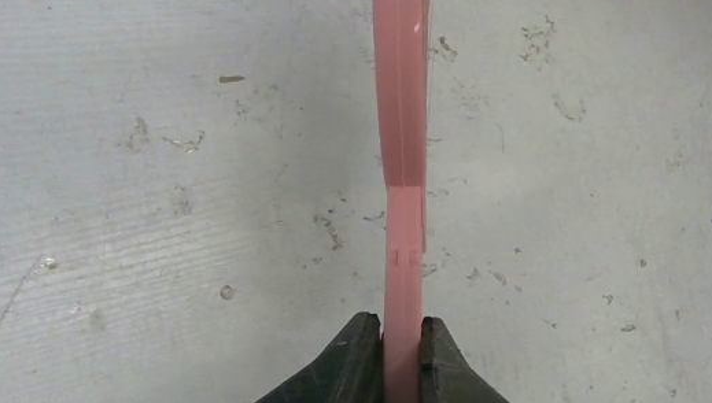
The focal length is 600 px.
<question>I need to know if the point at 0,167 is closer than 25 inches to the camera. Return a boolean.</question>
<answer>True</answer>
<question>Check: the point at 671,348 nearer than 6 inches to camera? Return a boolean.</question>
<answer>False</answer>
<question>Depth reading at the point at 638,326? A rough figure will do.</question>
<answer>14 inches.</answer>
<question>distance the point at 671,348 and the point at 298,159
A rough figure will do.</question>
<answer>10 inches.</answer>
